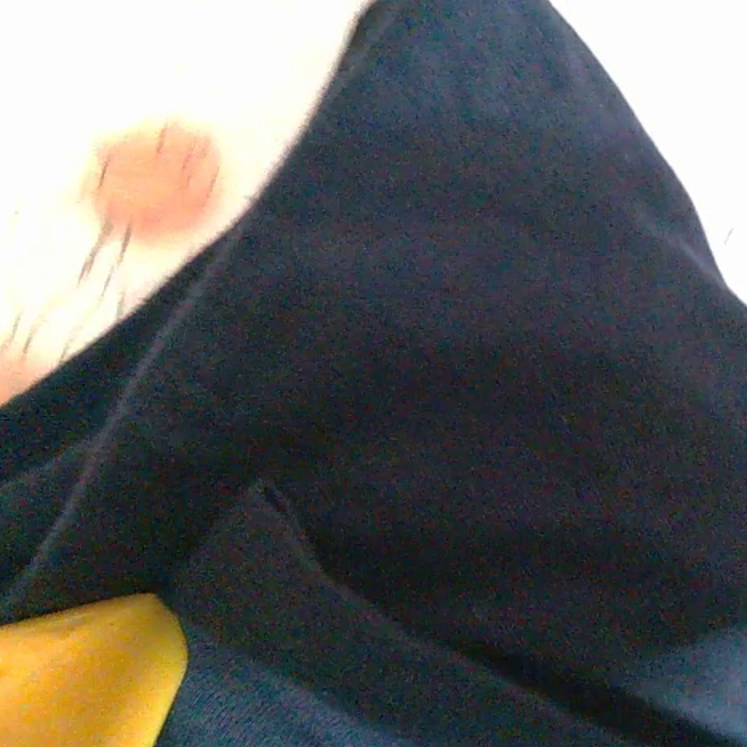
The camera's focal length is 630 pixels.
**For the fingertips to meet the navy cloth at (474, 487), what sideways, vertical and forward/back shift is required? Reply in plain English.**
From the current fingertip position, the navy cloth at (474, 487) is reached by moving 0.1cm to the left, 1.3cm up and 1.4cm forward.

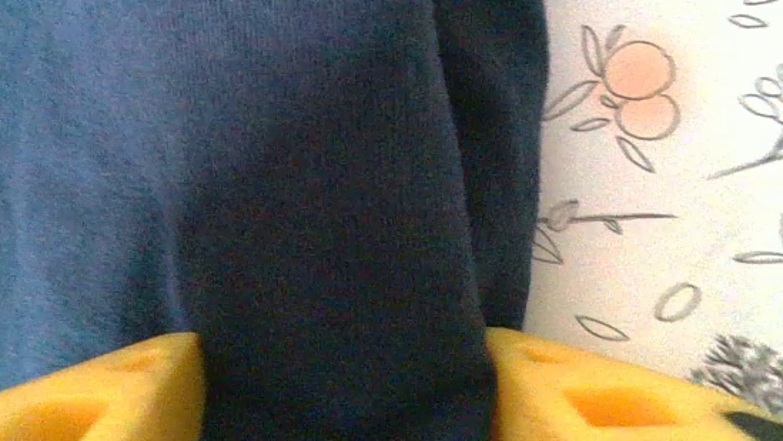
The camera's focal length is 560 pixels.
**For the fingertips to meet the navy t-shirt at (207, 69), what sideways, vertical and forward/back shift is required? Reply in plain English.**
From the current fingertip position, the navy t-shirt at (207, 69) is reached by moving 2.0cm to the left, 4.6cm up and 1.3cm forward.

